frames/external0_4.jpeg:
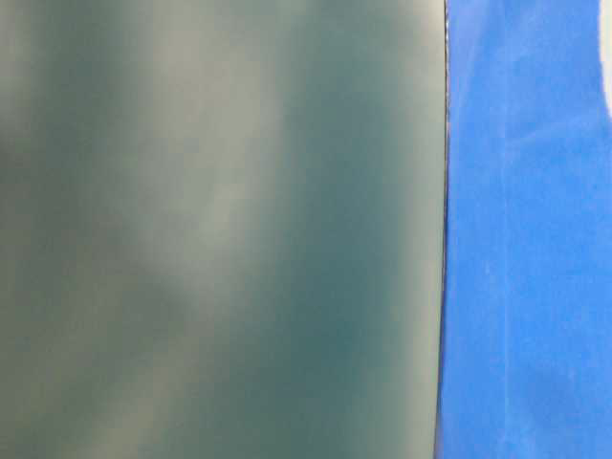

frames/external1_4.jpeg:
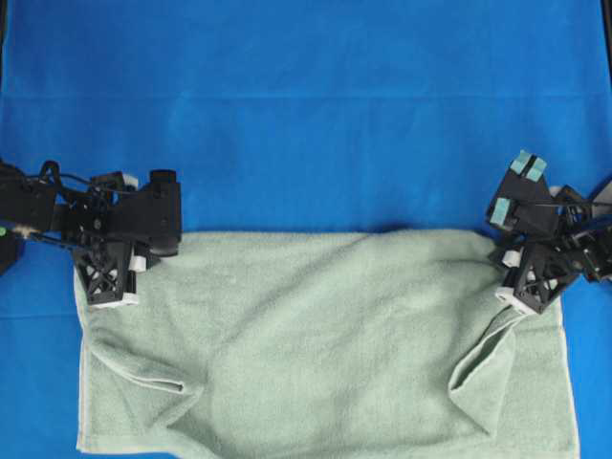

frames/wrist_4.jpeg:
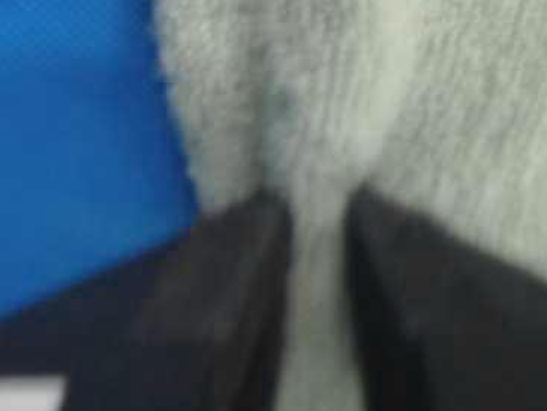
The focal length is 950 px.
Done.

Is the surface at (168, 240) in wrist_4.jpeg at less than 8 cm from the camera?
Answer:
No.
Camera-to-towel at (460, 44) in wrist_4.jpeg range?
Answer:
13.8 cm.
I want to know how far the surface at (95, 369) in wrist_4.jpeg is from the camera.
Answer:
8.9 cm.
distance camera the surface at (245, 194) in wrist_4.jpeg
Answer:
14.7 cm.
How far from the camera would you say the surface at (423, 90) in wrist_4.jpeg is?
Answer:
14.1 cm.
